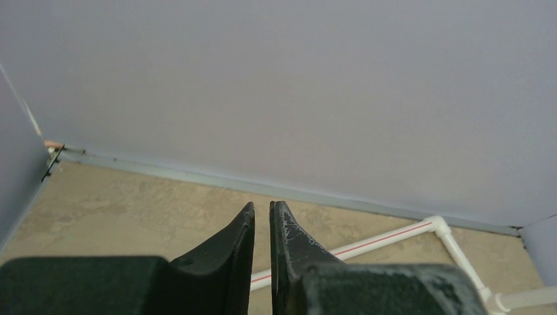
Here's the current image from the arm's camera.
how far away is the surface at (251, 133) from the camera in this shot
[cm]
48.8
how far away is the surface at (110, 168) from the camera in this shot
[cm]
52.0
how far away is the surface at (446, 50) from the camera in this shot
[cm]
36.5
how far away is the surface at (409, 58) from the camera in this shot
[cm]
37.4
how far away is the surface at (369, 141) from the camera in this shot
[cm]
50.1
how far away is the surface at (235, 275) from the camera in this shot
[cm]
7.3
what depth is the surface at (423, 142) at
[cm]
50.0
